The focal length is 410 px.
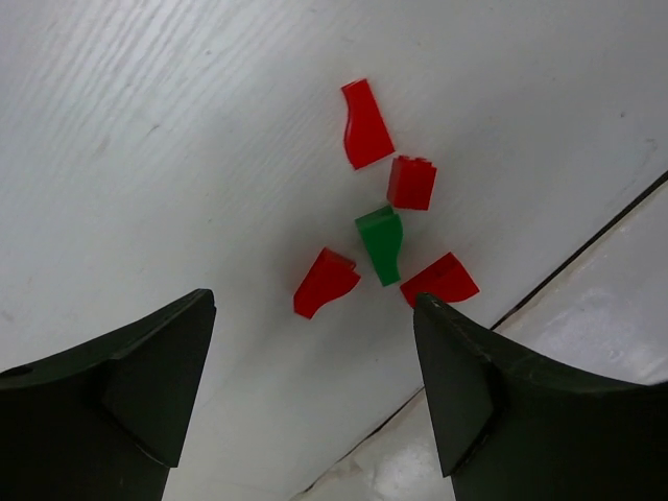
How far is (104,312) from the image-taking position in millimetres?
207

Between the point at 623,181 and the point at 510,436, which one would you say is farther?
the point at 623,181

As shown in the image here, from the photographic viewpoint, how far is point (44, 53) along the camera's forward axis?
0.527 ft

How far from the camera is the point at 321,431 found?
24.9 centimetres

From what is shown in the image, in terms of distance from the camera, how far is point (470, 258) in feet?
0.690

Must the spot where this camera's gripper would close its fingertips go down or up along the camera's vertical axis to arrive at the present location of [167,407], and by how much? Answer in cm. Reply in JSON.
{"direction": "down", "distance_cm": 2.4}

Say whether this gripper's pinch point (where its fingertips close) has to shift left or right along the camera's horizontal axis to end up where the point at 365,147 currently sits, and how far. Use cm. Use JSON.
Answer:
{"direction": "right", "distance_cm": 2.2}

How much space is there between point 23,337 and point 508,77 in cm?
26.7

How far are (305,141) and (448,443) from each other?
0.131 m

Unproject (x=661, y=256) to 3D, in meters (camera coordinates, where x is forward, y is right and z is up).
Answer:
(0.213, 0.176, -0.001)

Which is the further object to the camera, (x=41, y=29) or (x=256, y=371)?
(x=256, y=371)

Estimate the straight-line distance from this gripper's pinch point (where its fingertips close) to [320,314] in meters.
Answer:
0.069

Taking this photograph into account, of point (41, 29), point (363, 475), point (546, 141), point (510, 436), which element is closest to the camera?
point (510, 436)

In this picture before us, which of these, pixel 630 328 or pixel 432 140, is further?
pixel 630 328

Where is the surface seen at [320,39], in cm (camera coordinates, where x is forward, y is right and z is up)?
(16.6, -0.2, 8.8)

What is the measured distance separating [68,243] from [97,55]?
8.6 cm

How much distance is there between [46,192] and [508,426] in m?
0.201

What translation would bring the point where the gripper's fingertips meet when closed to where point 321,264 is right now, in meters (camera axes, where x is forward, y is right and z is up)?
(0.044, 0.003, 0.012)

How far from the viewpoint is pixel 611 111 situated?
18.6 centimetres

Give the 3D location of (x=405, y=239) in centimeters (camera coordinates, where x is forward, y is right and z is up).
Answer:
(20.4, 3.9, 0.7)

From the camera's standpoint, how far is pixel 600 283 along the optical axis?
0.218 m

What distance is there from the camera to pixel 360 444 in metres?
0.254

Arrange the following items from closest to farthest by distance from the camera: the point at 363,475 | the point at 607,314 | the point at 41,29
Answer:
1. the point at 41,29
2. the point at 607,314
3. the point at 363,475

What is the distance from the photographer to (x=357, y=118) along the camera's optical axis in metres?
0.166

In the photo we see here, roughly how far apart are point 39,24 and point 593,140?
0.242 metres

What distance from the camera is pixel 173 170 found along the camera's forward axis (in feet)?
0.598

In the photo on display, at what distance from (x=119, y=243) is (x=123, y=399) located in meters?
0.127
